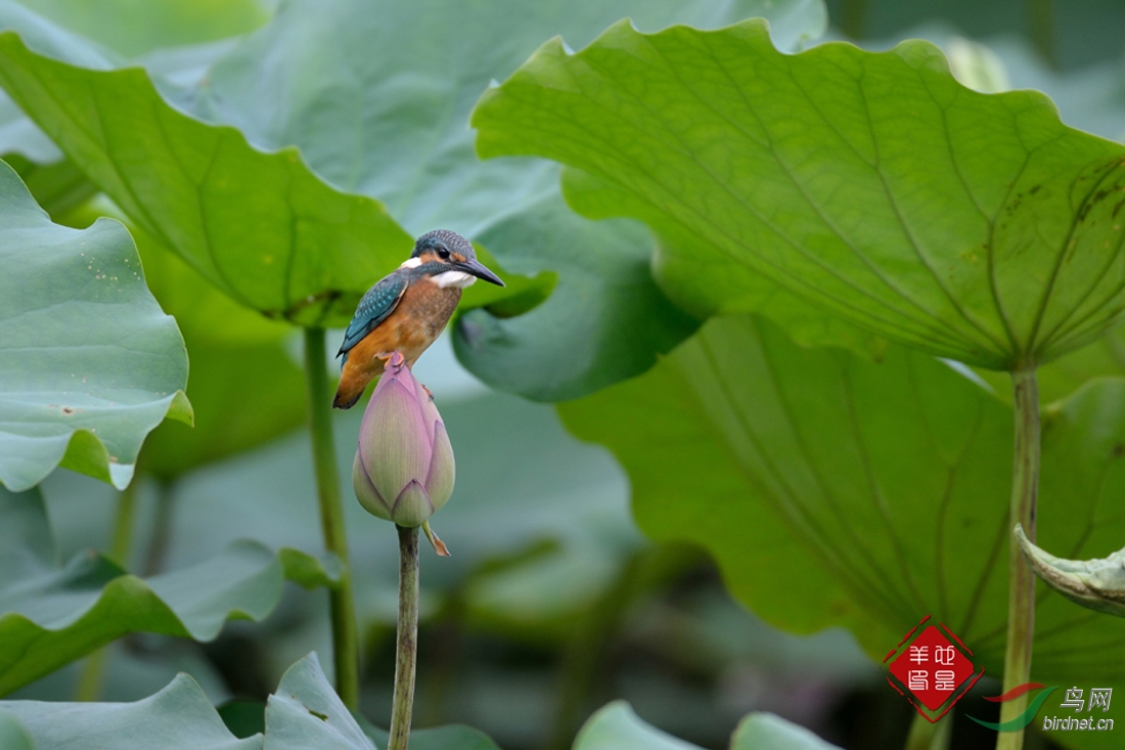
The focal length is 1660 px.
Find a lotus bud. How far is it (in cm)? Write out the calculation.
Pixel: (402, 450)
Opposite edges: (397, 354), (408, 527)
Apparent size = sqrt((408 - 397)^2 + (527 - 354)^2) = 173 px
Real size ≈ 10.4 cm
Depth = focal length * real size / apparent size = 1660 * 10.4 / 173 = 99.8 cm
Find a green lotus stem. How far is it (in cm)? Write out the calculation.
Pixel: (332, 517)
Opposite edges: (312, 327), (352, 706)
Apparent size = sqrt((352 - 312)^2 + (706 - 327)^2) = 381 px
Real size ≈ 32.2 cm
Depth = focal length * real size / apparent size = 1660 * 32.2 / 381 = 140.3 cm
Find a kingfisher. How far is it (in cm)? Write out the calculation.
Pixel: (406, 309)
Opposite edges: (332, 403), (467, 241)
Apparent size = sqrt((467 - 332)^2 + (403 - 241)^2) = 211 px
Real size ≈ 13.6 cm
Depth = focal length * real size / apparent size = 1660 * 13.6 / 211 = 107.0 cm
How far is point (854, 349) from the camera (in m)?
1.390
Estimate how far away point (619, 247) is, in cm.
148.8
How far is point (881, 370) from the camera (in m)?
1.420
